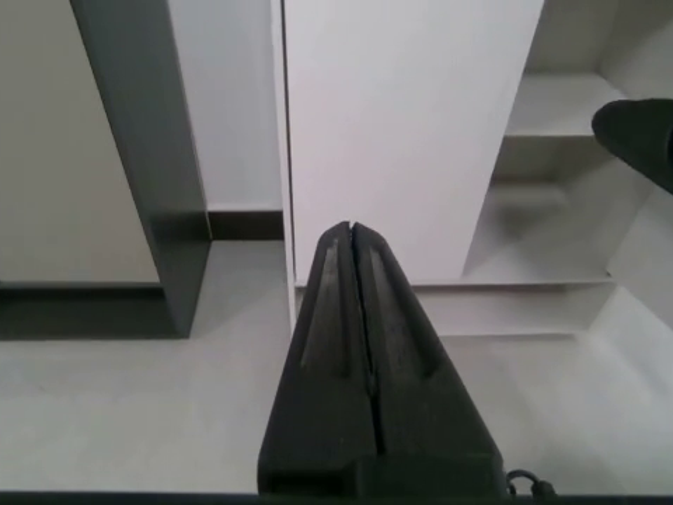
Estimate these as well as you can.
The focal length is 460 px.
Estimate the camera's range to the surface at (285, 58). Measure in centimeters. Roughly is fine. About 40 centimeters from the camera.
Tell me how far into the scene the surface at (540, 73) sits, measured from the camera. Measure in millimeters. It's roughly 641 millimeters from the lens.
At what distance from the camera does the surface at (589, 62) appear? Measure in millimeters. Looks like 639 millimeters.
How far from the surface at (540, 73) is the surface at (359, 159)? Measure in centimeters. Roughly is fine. About 35 centimeters, straight-line.
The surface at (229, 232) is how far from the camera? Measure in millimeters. Roughly 805 millimeters from the viewpoint.
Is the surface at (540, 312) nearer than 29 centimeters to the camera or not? No.
